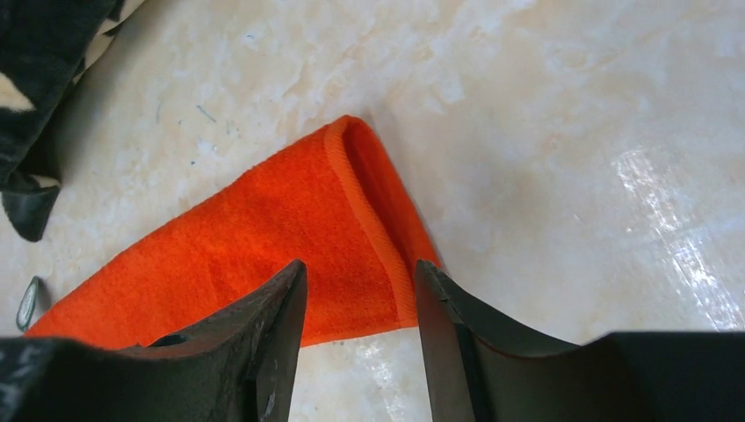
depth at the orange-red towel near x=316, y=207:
228 mm.
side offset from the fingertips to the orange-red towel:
Left by 29 mm.
